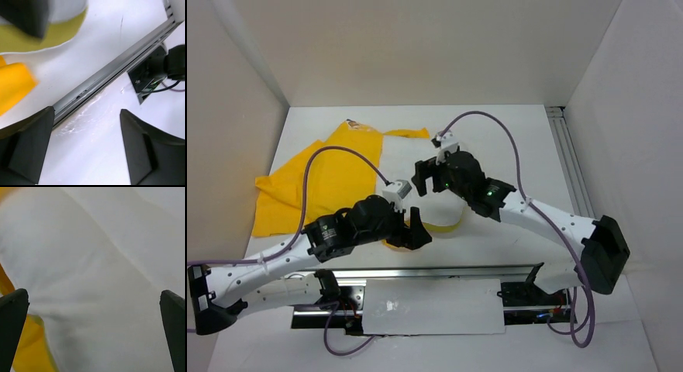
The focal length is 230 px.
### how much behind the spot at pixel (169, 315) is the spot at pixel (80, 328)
0.116 m.

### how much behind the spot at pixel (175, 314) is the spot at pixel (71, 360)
0.127 m.

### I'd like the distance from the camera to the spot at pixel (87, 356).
0.243 m.

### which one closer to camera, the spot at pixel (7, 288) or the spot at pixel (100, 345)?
The spot at pixel (100, 345).

